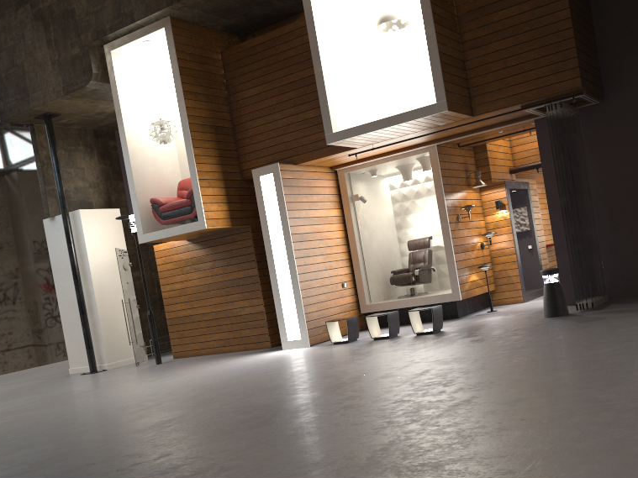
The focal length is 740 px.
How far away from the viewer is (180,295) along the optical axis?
14456 millimetres

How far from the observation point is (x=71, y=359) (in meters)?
15.3

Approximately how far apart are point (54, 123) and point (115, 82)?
286 centimetres

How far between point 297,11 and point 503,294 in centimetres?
635

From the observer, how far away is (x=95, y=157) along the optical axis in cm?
1644

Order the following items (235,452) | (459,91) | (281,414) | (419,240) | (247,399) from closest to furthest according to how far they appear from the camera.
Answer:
(235,452) → (281,414) → (247,399) → (459,91) → (419,240)

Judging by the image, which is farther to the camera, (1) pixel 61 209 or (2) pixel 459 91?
(1) pixel 61 209

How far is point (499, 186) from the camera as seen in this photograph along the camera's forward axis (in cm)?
1393

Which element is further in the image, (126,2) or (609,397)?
(126,2)

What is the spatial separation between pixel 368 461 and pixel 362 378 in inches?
133

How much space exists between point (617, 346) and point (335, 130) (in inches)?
229

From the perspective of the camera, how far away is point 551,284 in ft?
34.3

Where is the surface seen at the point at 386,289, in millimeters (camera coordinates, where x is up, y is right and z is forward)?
(-976, 1303, 14353)

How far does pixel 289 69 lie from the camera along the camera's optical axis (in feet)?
41.9

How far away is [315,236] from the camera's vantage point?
13.0 metres

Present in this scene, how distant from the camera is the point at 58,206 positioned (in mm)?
15423

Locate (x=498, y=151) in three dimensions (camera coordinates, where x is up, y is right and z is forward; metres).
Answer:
(1.70, 3.51, 14.57)

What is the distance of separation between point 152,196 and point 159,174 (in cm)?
48

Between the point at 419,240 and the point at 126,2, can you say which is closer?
the point at 126,2

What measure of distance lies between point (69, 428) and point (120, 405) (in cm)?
117

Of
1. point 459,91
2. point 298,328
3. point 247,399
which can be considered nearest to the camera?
point 247,399

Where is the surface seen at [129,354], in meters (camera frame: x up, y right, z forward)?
(-2.37, -3.87, 15.23)

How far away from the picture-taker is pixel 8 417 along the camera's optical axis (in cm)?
964
